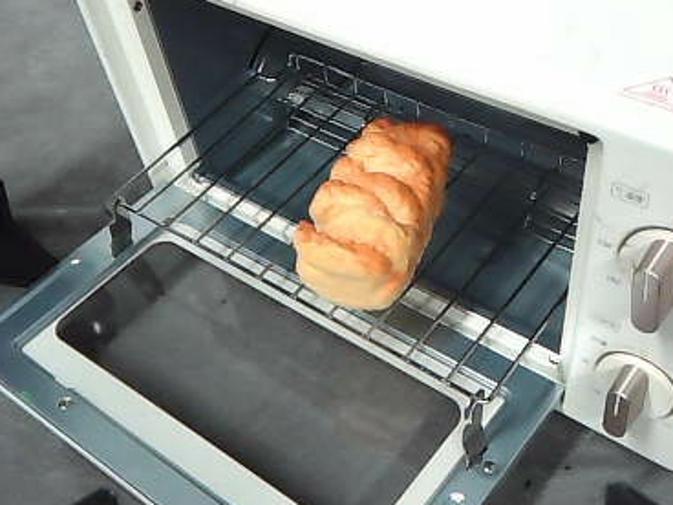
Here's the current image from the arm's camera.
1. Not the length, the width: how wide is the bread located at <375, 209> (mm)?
56 millimeters.
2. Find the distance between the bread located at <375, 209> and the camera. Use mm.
375 millimeters.
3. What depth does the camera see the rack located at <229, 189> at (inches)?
20.4 inches.
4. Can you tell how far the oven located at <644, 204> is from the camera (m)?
0.286 meters.
